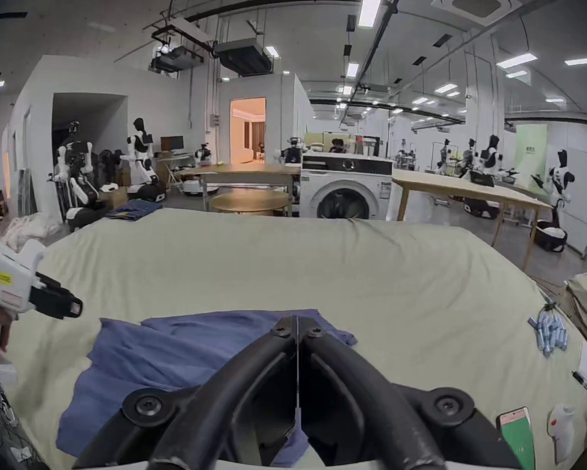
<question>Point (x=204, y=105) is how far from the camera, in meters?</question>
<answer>4.949 meters.</answer>
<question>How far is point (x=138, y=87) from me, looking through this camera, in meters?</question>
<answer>3.316 meters.</answer>
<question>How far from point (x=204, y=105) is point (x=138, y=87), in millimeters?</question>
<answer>1987 millimeters.</answer>
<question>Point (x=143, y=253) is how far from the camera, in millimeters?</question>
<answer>608 millimeters.</answer>
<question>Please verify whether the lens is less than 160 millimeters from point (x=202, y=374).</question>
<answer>No.</answer>
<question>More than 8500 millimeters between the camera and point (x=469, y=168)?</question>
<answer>No.</answer>
